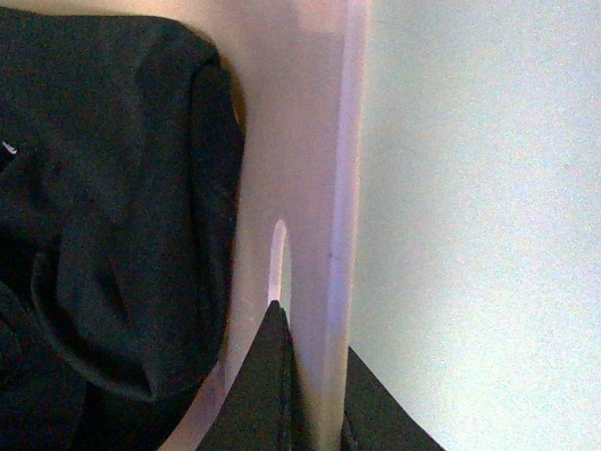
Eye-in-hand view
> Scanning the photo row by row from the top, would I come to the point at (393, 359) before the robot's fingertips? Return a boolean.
False.
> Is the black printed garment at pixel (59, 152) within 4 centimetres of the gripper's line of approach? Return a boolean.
false
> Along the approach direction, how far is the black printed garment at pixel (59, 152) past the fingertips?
0.131 metres.
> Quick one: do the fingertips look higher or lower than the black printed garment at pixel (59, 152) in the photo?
Lower.
